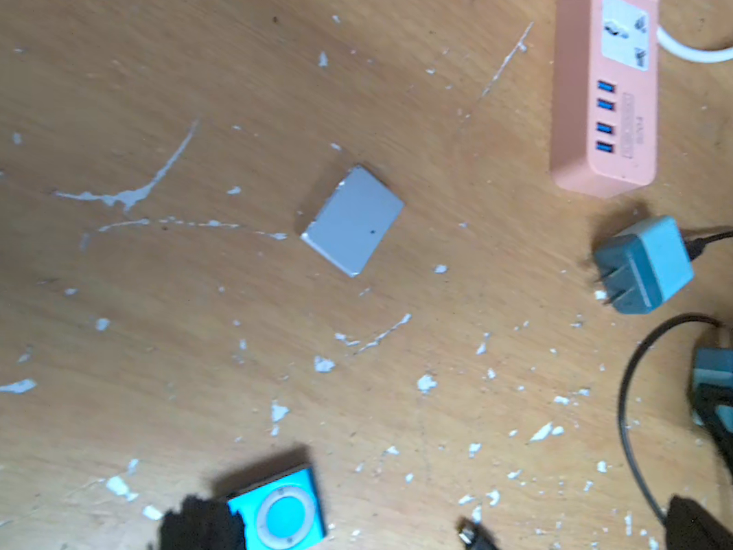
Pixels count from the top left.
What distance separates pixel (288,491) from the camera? 195 millimeters.
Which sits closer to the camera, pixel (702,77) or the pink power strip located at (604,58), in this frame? The pink power strip located at (604,58).
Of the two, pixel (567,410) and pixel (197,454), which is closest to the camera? Pixel (197,454).
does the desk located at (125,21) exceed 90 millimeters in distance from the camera Yes.
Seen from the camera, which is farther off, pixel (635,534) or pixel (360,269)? Pixel (635,534).
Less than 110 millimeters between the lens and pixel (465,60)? No.
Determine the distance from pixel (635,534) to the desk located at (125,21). 347 millimeters.
